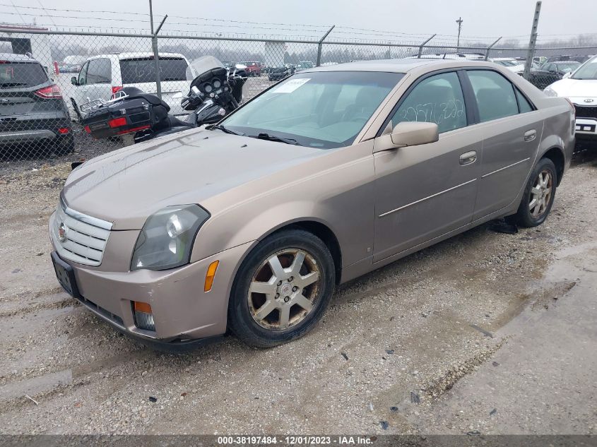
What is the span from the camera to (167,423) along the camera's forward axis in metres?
2.31

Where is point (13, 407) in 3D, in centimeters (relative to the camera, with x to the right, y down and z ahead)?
(-144, 93, 242)

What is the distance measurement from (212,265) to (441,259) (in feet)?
7.92

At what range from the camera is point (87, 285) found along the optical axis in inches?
102

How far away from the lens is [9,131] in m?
6.88

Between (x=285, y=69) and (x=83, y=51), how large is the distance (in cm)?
349

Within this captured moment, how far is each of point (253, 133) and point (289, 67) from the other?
600 cm

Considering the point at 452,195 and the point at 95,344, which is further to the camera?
the point at 452,195

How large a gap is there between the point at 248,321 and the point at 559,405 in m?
1.64

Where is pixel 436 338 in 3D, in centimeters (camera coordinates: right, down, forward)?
(85, 71, 297)

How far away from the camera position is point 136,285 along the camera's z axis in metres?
2.35

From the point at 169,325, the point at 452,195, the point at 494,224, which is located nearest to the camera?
the point at 169,325

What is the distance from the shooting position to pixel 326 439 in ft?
7.21

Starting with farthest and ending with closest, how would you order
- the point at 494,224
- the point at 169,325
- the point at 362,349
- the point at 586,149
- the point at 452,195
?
the point at 586,149
the point at 494,224
the point at 452,195
the point at 362,349
the point at 169,325

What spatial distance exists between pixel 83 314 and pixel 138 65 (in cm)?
640

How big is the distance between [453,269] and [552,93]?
17.1 ft

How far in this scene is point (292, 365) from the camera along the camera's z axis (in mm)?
2725

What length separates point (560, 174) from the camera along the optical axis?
488 centimetres

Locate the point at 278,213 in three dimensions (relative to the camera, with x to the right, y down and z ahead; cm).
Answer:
(-11, -5, 263)

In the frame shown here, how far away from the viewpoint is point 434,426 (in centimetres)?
226

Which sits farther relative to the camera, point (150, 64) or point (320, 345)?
point (150, 64)

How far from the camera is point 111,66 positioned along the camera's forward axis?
8734 millimetres

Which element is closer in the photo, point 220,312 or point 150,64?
point 220,312
